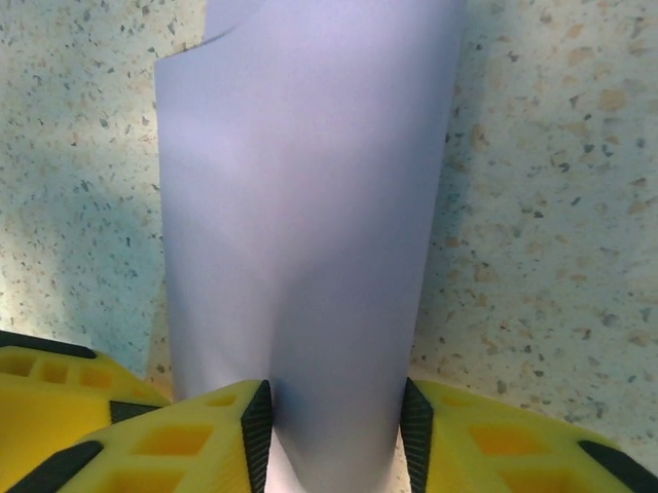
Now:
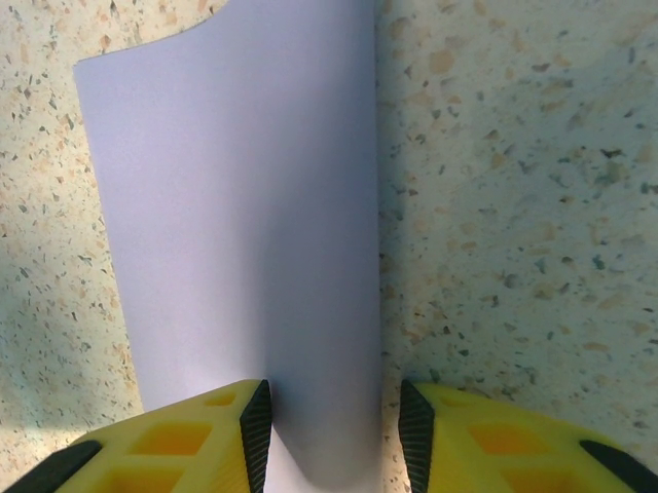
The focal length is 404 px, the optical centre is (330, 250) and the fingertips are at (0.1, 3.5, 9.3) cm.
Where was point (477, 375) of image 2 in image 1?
[545, 397]
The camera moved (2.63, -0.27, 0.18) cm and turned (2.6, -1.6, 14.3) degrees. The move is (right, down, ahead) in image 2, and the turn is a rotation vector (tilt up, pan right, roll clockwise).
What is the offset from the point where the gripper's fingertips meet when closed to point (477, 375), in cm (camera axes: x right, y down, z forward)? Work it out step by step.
In image 1: (545, 397)
Lens distortion: small
Without the rotation = (545, 397) rotated by (-2.6, 1.6, -14.3) degrees = (596, 359)
Shift in x = 596 - 477 = 119 px
Pixels from centre = 596 - 330 = 266 px
Depth = (focal length * move right - pixels from centre * move ahead) / shift = (404 * 2.63 - 266 * 0.18) / 119 = (1062.52 - 47.88) / 119 = 1014.64 / 119 = 8.5 cm
Right of the camera = (x - centre x) * depth / focal length = (477 - 330) * 8.5 / 404 = 3.1 cm
Down from the camera = (y - centre y) * depth / focal length = (375 - 250) * 8.5 / 404 = 2.6 cm
From the fingertips = (right, down, depth) - fingertips = (3.1, 2.6, 8.5) - (0.1, 3.5, 9.3) = (3.0, -0.9, -0.8) cm
Would closing now pinch that exact spot? maybe
